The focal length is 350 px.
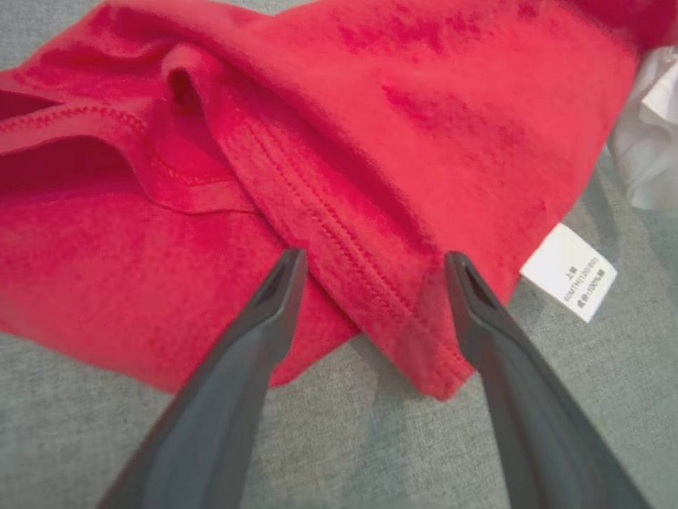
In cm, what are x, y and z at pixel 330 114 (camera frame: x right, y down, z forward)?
(-0.3, -4.3, 10.5)

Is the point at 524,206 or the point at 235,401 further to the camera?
the point at 524,206

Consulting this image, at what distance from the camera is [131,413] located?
10.4cm

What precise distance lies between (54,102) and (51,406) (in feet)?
0.308

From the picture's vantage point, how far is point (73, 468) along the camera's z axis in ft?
0.317

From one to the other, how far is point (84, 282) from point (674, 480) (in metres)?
0.274

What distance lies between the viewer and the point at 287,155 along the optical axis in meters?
0.114

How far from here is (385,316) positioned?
0.112 metres

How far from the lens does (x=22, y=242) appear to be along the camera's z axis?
109 millimetres

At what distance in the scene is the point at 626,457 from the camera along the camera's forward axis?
14.8 centimetres

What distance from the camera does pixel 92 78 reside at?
0.404ft

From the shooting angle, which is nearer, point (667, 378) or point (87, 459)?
point (87, 459)

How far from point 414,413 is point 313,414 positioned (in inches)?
1.45

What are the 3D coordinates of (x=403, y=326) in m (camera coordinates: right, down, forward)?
(0.021, 0.024, 0.112)

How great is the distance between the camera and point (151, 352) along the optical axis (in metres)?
0.109

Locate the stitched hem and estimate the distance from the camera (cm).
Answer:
(371, 280), 11.0 cm

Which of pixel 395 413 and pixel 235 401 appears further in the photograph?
pixel 395 413
